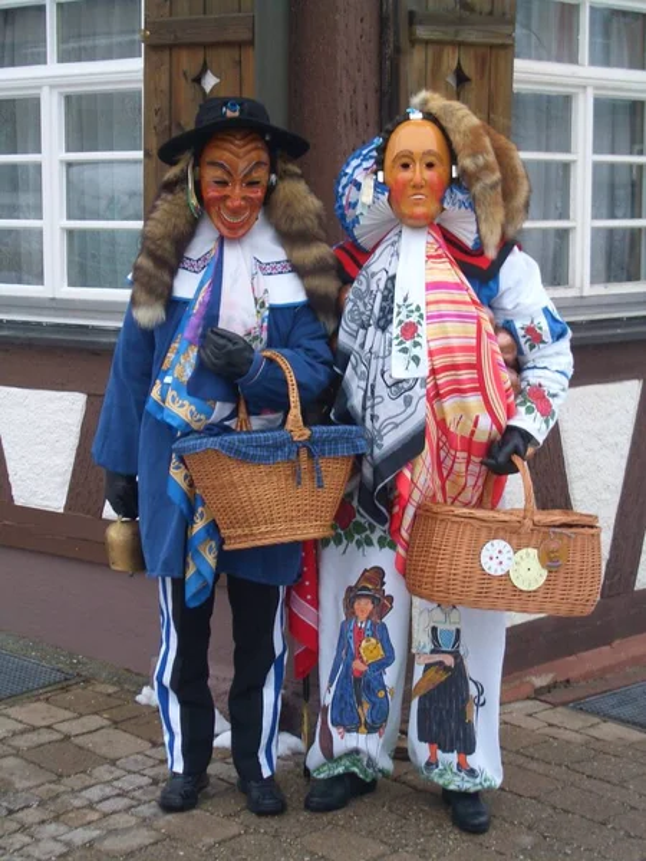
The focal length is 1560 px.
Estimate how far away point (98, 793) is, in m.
4.48
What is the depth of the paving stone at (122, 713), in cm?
519.9
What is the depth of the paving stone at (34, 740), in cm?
494.5
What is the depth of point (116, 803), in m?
4.38
